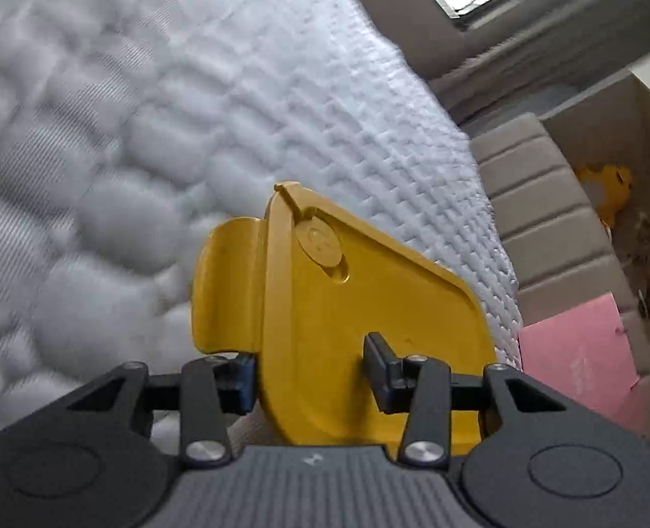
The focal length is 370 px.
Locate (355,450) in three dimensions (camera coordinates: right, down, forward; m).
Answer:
(0.006, 0.035, 0.063)

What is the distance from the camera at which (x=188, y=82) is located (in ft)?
0.930

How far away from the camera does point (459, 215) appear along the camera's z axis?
773mm

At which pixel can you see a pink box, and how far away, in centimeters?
[578,353], 65.0 centimeters

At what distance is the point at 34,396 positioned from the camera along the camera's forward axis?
121mm

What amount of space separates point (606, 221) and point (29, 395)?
1.870 metres

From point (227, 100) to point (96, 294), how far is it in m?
0.225

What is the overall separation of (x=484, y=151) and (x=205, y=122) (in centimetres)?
132.4

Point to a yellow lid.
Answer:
(363, 318)

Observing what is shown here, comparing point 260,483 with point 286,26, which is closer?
point 260,483

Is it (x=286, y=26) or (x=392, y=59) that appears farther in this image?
(x=392, y=59)

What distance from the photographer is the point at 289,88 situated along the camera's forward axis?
42.0 cm

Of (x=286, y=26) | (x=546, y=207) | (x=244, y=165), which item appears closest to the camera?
(x=244, y=165)

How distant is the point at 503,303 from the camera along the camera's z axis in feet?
2.519

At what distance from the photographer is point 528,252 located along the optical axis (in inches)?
40.42

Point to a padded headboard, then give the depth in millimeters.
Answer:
[543, 229], 1026 millimeters

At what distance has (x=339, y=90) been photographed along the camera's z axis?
1.773 ft

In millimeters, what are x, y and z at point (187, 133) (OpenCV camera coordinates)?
(-106, -100, 261)

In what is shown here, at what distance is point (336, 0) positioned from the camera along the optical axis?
0.830 m

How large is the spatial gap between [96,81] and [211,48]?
0.165m
